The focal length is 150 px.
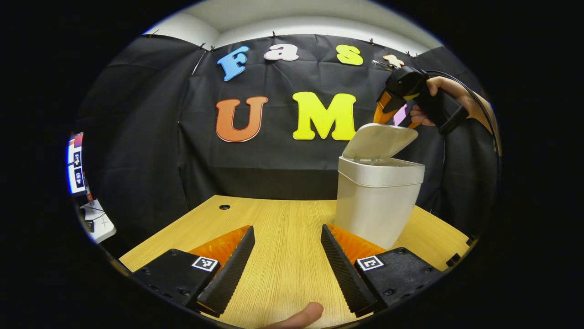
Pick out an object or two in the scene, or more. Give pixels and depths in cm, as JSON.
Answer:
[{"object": "wooden table", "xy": [273, 228], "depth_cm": 46.3}, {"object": "white desktop bin", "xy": [376, 203], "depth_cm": 25.6}]

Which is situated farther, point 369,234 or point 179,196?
point 179,196

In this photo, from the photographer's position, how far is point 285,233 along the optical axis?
1.430ft

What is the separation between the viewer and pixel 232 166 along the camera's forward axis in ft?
2.465

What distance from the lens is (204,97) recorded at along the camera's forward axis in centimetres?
68.5

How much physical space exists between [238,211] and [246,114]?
0.571 metres

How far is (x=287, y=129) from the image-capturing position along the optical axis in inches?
28.82

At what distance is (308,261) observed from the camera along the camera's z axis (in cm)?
30.1

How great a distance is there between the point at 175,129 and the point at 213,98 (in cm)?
32.0

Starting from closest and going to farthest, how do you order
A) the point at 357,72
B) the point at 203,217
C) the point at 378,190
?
the point at 378,190 → the point at 203,217 → the point at 357,72

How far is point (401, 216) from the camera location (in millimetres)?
264

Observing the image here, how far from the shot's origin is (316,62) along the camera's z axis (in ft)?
2.229

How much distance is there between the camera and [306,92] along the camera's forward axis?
70.6cm

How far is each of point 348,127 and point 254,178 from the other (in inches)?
23.26

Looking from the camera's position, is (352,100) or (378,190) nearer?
(378,190)

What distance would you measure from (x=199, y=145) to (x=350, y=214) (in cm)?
82.7

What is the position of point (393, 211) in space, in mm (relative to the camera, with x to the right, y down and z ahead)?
(234, 113, 258)

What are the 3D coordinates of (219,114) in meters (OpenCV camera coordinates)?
(-0.411, -0.353, 0.728)
